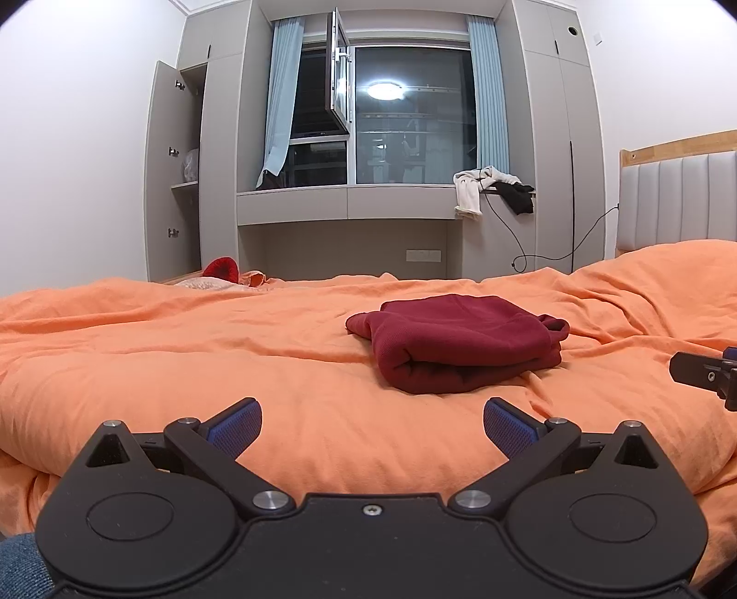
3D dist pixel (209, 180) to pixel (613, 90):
269 cm.
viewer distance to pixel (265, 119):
217 cm.
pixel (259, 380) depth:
29 cm.
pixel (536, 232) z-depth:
190 cm.
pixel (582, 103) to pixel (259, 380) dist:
254 cm.
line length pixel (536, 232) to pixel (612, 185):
67 cm.
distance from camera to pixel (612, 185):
172 cm.
